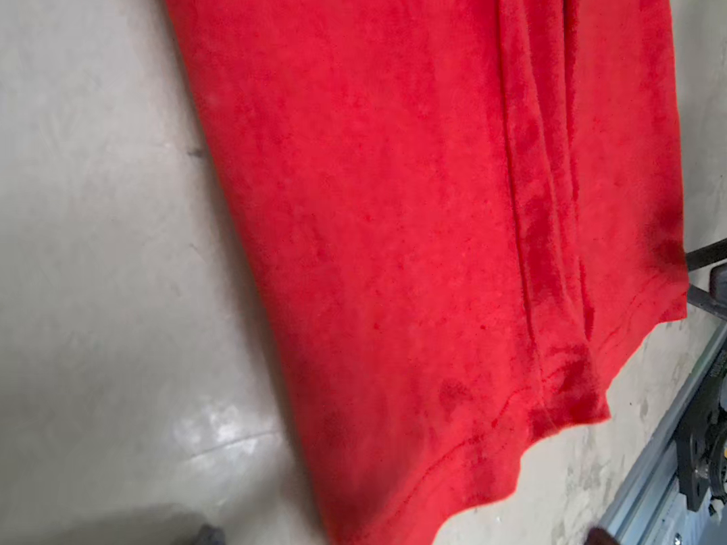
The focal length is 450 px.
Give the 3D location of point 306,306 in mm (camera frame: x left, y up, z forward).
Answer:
(12, -7, 99)

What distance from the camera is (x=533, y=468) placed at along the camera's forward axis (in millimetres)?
172

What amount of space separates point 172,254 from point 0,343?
0.028 metres

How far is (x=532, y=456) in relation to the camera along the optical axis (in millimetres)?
170

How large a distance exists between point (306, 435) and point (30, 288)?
58mm

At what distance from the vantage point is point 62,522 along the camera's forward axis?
3.13 inches

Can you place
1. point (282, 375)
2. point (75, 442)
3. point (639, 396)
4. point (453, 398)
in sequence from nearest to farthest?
point (75, 442)
point (282, 375)
point (453, 398)
point (639, 396)

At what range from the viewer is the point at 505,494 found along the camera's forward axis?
0.140m

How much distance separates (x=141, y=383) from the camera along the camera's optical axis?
0.086 metres

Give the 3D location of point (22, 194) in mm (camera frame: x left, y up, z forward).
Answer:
(52, 11, 76)

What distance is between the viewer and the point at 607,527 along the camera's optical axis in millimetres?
221

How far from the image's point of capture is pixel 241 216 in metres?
0.093

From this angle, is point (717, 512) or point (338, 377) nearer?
point (338, 377)

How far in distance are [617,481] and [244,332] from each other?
0.735 feet

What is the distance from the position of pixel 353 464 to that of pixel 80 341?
6.1 centimetres

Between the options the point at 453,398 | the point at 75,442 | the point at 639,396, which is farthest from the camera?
the point at 639,396

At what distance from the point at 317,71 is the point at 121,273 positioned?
0.054 m

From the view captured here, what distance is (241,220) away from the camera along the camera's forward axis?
93 millimetres

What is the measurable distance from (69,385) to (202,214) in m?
0.035

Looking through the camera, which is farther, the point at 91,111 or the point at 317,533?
the point at 317,533

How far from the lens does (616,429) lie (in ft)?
0.722

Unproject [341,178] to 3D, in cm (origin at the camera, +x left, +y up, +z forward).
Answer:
(0.5, 2.0, 10.4)

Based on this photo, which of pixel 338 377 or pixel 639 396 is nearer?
pixel 338 377
